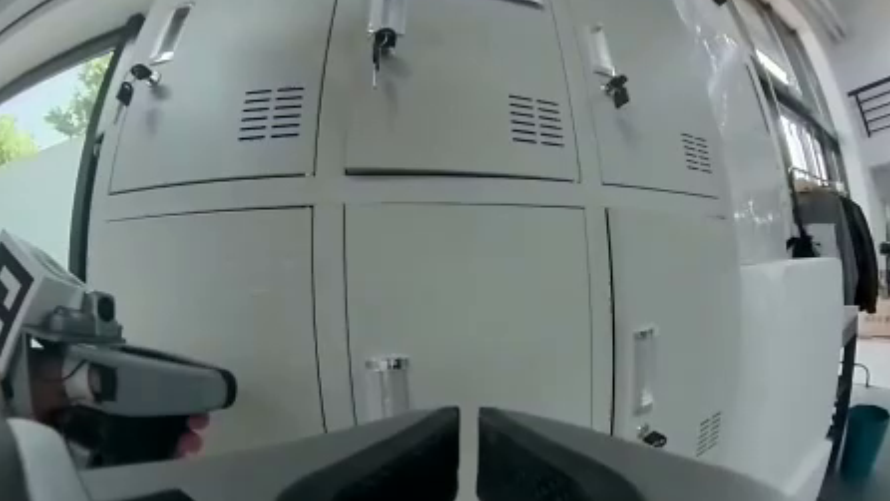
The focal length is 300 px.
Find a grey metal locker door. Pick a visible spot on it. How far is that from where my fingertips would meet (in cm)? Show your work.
Where the fingertips would meet: at (456, 408), depth ≈ 10.7 cm
Grey metal locker door: at (467, 302), depth ≈ 29.6 cm
Forward = object depth - fingertip depth = 29.6 - 10.7 = 18.9 cm
Right of the fingertips ≈ 0.0 cm
Down from the fingertips ≈ -1.7 cm
Total distance = √(forward² + right² + down²) = √(18.9² + 0.0² + (-1.7)²) = 19.0 cm
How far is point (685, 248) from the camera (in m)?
0.37
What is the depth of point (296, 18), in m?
0.27
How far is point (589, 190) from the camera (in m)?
0.34
